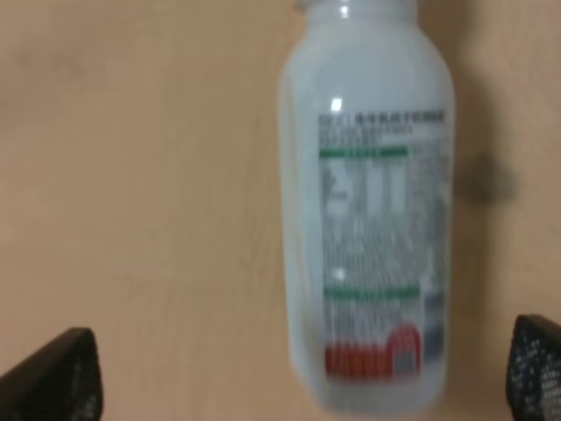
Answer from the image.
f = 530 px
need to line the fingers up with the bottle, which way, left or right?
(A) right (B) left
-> (A) right
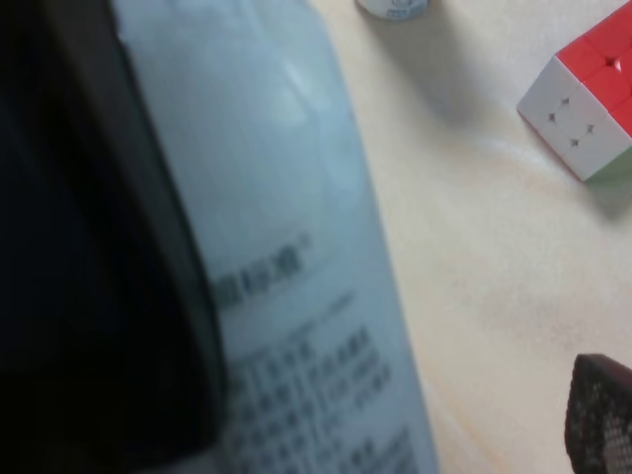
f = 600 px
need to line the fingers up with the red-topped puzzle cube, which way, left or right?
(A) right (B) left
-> (A) right
